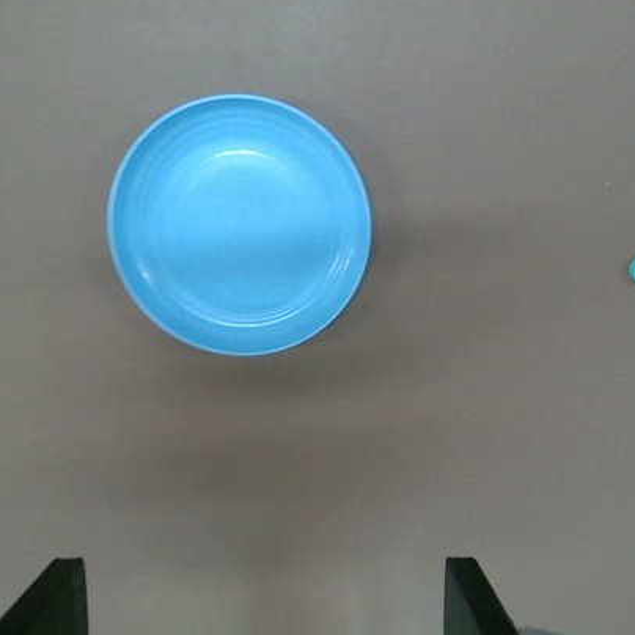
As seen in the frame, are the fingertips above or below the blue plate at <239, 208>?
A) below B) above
A
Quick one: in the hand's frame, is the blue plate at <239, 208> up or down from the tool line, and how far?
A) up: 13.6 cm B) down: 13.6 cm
A
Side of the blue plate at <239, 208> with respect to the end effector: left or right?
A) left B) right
A
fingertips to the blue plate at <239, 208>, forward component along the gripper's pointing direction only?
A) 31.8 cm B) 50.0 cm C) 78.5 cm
A
